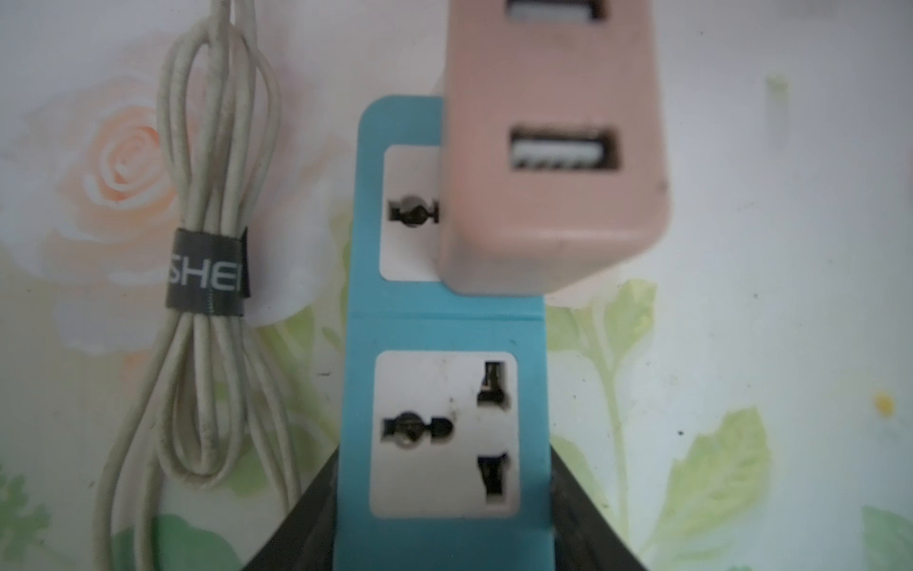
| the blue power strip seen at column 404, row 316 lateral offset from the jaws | left 1.0cm |
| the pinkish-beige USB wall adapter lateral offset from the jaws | right 1.1cm |
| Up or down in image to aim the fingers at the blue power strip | up |
